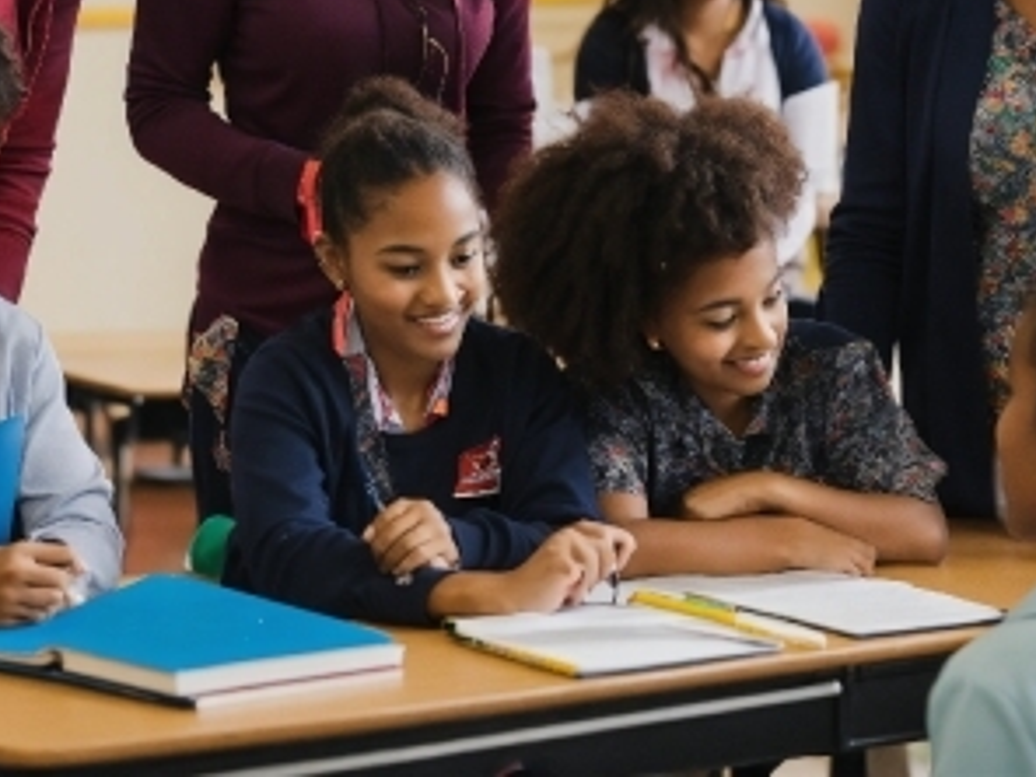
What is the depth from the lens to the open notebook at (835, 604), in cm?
226.8
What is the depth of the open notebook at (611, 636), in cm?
207.4
